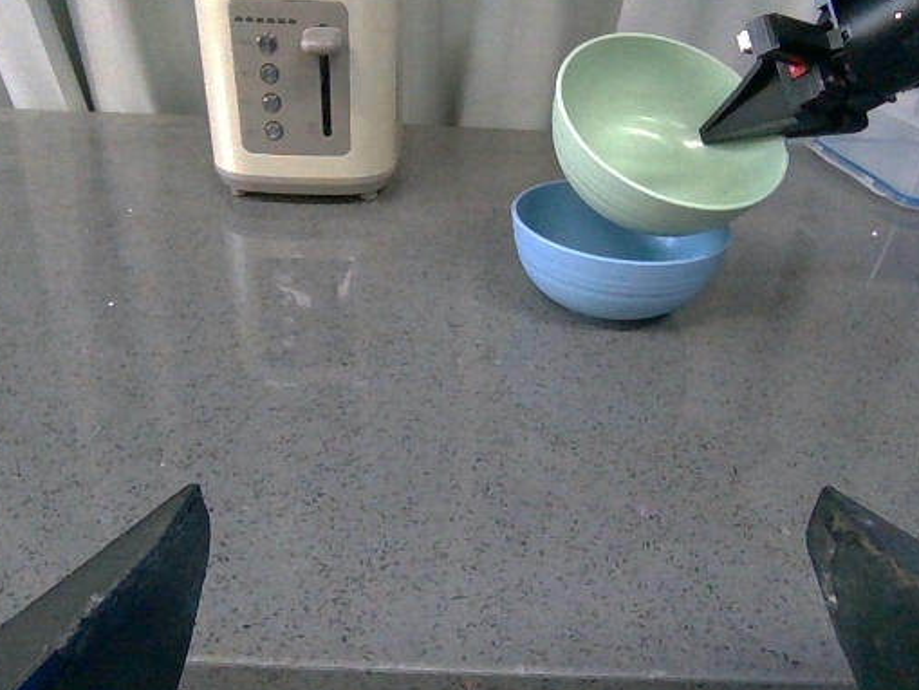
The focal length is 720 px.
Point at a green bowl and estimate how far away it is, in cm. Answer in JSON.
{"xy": [634, 102], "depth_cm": 46.3}
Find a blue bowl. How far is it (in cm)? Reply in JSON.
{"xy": [605, 270], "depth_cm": 39.3}
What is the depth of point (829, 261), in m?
0.543
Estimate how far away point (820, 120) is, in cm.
40.6
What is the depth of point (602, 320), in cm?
44.3
